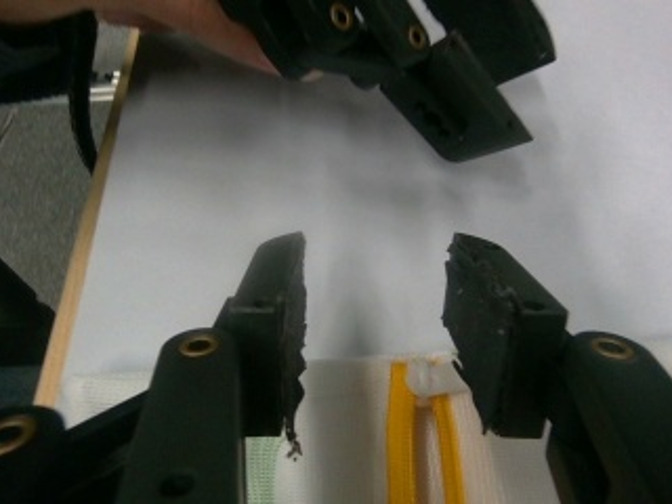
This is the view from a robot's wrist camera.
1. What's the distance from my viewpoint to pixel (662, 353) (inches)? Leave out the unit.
5.0
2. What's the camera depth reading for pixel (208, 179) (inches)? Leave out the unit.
6.4
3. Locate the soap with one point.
Not in the image
